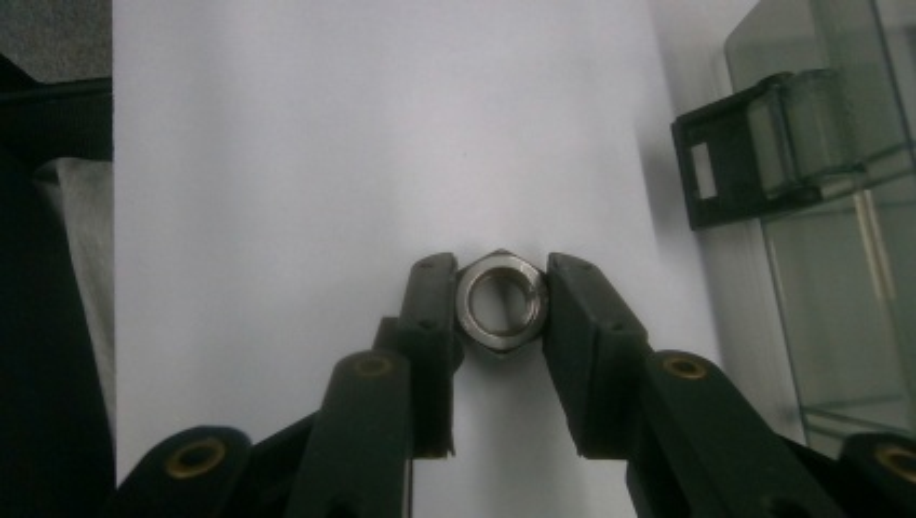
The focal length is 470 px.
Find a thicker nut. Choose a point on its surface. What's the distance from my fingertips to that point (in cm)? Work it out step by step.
Where the fingertips would meet: at (494, 286), depth ~ 11.2 cm
Thicker nut: at (500, 264), depth ~ 8.8 cm
Ahead = object depth - fingertip depth = 8.8 - 11.2 = -2.4 cm
Right of the fingertips ~ -0.1 cm
Down from the fingertips ~ -0.6 cm
Straight-line distance = sqrt(ahead**2 + right**2 + down**2) = sqrt((-2.4)**2 + (-0.1)**2 + (-0.6)**2) = 2.5 cm
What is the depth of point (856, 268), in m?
0.086
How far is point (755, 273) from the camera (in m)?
0.115
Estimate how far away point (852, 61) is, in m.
0.082
